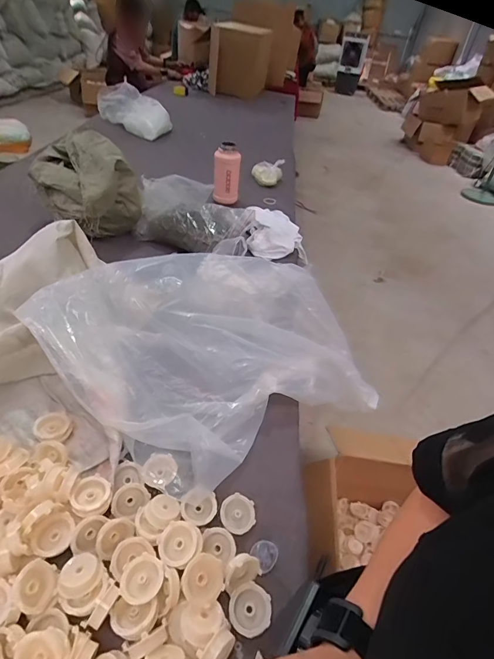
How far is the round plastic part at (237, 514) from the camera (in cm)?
55.5
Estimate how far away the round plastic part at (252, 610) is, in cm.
47.1
